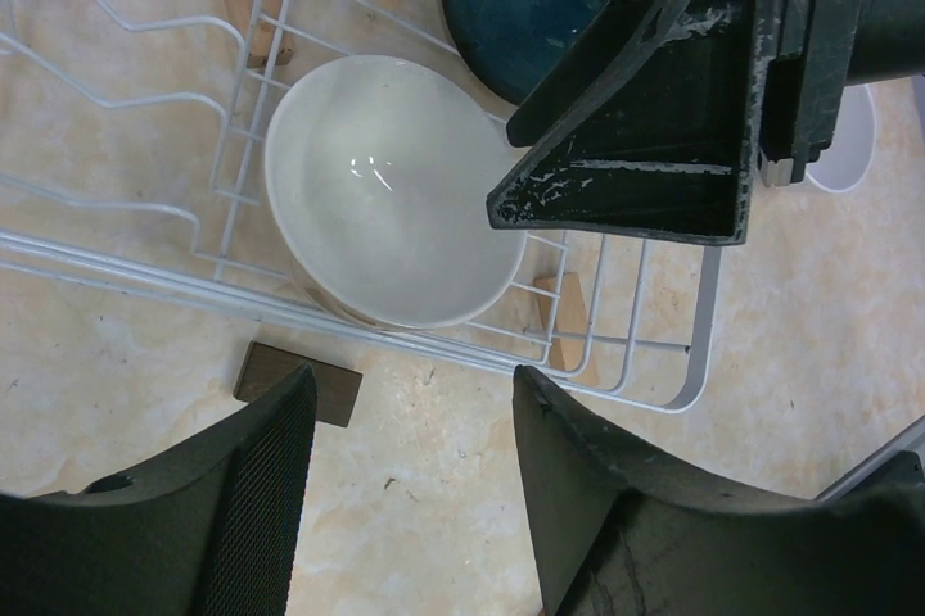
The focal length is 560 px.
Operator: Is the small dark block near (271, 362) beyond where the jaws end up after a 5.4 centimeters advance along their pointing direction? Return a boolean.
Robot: True
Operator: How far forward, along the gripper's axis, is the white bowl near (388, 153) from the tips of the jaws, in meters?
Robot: 0.143 meters
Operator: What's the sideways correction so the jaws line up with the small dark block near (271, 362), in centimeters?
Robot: Left by 7.2 centimeters
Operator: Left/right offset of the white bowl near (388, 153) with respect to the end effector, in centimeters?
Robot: Left by 1.3 centimeters
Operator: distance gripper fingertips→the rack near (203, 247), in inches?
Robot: 6.9 inches
